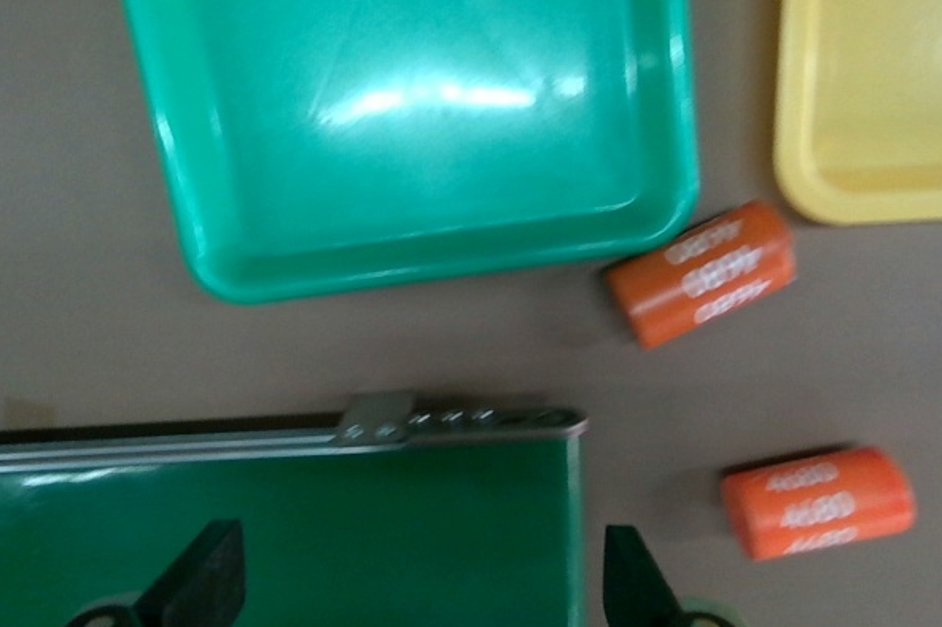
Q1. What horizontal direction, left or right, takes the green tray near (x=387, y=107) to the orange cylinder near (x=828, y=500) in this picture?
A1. right

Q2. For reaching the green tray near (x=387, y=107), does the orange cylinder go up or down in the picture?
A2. up

